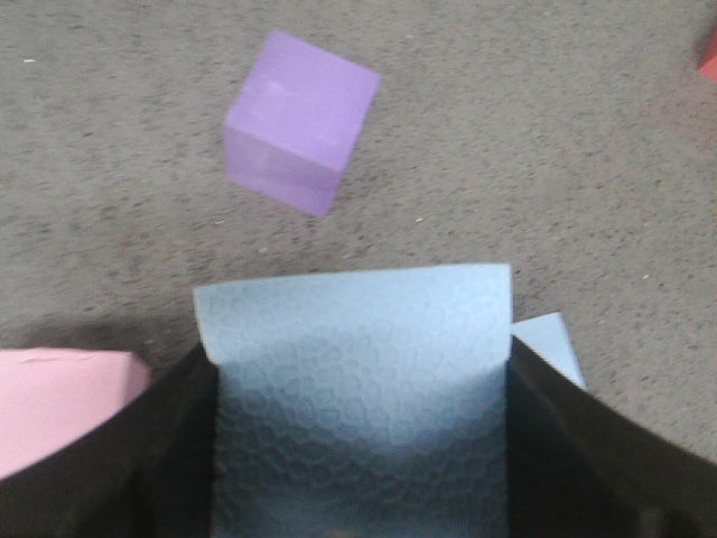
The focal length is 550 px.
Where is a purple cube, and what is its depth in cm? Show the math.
Pixel: (295, 118)
Edges: (265, 193), (324, 51)
Size in pixels = sqrt((324 - 265)**2 + (193 - 51)**2) = 154 px
Physical size ~ 8.0 cm
Depth = focal length * physical size / size in pixels = 550 * 8.0 / 154 = 28.6 cm
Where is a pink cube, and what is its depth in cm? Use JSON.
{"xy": [58, 392], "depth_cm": 20.2}
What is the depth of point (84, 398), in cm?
20.3
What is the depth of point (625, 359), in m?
0.322
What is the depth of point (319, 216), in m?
0.310
